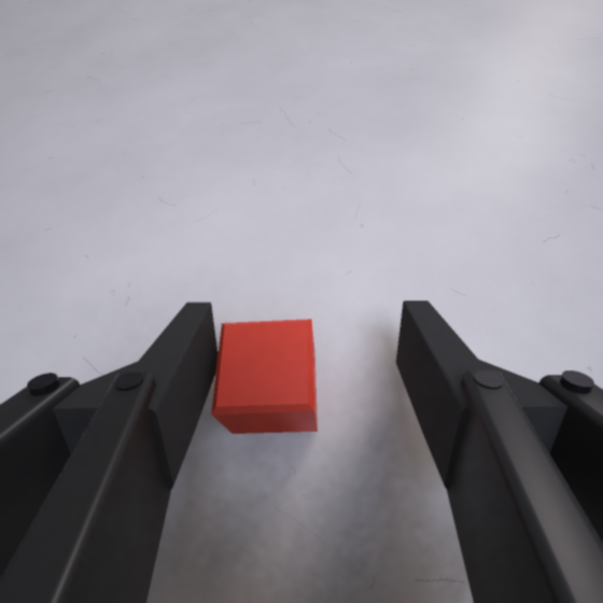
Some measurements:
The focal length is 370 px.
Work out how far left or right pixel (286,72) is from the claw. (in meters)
left: 0.011 meters
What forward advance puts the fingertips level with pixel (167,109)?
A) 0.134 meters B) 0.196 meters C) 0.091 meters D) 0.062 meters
A)
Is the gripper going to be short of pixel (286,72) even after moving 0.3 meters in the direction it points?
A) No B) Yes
A)
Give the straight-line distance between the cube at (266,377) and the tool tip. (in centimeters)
1.9 centimeters
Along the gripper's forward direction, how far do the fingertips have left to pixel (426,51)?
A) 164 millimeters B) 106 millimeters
A)
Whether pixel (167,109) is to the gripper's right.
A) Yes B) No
B)
